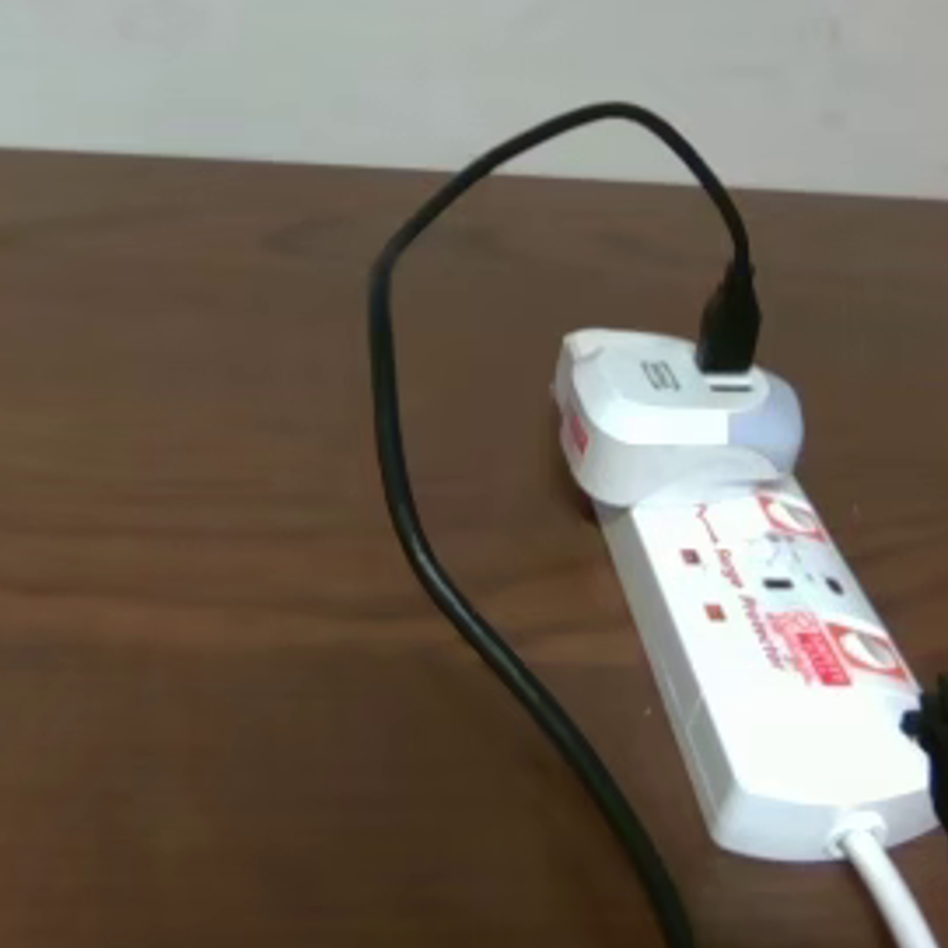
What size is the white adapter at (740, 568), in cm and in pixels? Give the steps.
Real size ≈ 15.5 cm
Edges: (652, 338), (851, 853)
Size in the image = √((851 - 652)² + (853 - 338)²) = 552 px
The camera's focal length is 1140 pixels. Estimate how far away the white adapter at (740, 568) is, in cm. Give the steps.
Distance = focal length × real size / size in the image = 1140 × 15.5 / 552 = 32.0 cm
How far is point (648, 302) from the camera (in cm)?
50.8
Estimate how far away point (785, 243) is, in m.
0.58
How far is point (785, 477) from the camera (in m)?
0.36
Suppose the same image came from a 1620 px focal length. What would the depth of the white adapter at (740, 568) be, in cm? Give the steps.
Distance = focal length × real size / size in the image = 1620 × 15.5 / 552 = 45.5 cm
